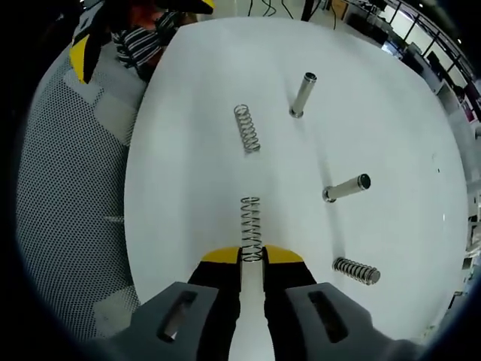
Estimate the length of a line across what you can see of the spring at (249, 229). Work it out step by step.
Actual size ≈ 1.7 cm
Edges: (241, 229), (260, 229)
Size in the image = 260 − 241 = 19 px
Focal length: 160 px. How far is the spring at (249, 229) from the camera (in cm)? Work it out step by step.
Distance from the camera = focal length × actual size / size in the image = 160 × 1.7 / 19 = 14.3 cm
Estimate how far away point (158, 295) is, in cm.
4.7
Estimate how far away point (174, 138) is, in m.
0.163
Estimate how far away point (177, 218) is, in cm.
14.0
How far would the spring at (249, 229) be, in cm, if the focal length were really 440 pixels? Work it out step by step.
Distance from the camera = focal length × actual size / size in the image = 440 × 1.7 / 19 = 39.4 cm
